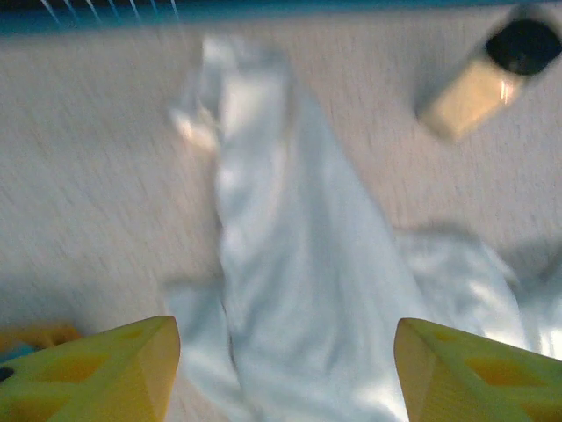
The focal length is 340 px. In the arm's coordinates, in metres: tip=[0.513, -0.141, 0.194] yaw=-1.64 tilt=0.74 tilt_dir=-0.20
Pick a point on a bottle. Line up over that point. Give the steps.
Bottle: pixel (520, 52)
Where the gripper would land: (260, 314)
Error right in the picture ~ 0.156 m
Error up in the picture ~ 0.162 m
Picture right, in the arm's axes = (cos(yaw), sin(yaw)) = (cos(-1.64), sin(-1.64)) = (-0.069, -0.998)
Picture up, in the arm's axes = (-sin(yaw), cos(yaw)) = (0.998, -0.069)
Move = error right * picture right + error up * picture up = 0.156 * (-0.069, -0.998) + 0.162 * (0.998, -0.069) = (0.151, -0.167) m
Target = tip + move = (0.513, -0.141) + (0.151, -0.167) = (0.664, -0.308) m
Length of the move = sqrt(0.151**2 + (-0.167)**2) = 0.225 m
Lined up to begin with (within 0.02 m)? 0.225 >= 0.02, so no
